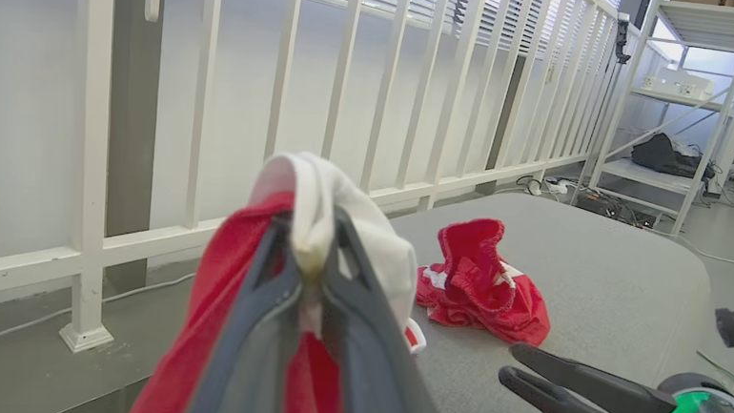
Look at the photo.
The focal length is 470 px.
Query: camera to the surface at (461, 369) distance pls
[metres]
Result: About 0.522 m.
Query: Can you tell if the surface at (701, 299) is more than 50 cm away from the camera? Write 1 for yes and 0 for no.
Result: 1
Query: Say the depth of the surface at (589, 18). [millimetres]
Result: Estimated at 2625 mm.
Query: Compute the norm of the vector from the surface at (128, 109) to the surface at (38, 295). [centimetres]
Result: About 41.8 cm.
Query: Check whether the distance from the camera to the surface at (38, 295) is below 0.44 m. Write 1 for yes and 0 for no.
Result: 0
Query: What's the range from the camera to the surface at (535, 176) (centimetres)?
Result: I'd say 288.1 cm.
